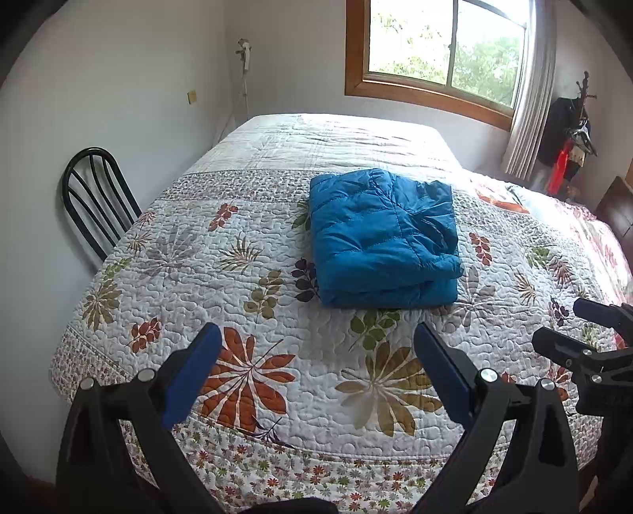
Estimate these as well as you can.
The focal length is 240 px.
### Need depth of the surface at <282, 403> from the camera.
A. 0.536 m
B. 0.267 m
B

### Between the surface at <418, 195> and the surface at <282, 403>, what's the distance?
A. 0.250 m
B. 0.600 m
C. 0.161 m
D. 0.387 m
D

### The surface at <388, 133> — depth?
A. 0.878 m
B. 1.643 m
C. 0.469 m
D. 0.251 m
A

